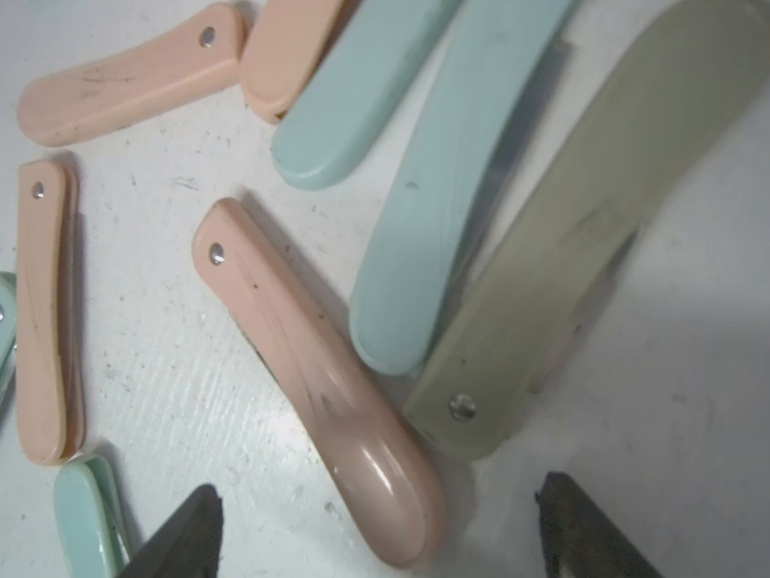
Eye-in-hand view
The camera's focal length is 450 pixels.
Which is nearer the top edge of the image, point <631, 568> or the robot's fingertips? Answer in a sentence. The robot's fingertips are closer to the top edge than point <631, 568>.
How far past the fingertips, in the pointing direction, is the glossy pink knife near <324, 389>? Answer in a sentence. Along the tool axis, the glossy pink knife near <324, 389> sits beyond the tool tip by 1.9 cm.
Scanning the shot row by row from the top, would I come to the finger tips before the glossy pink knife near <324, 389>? No.
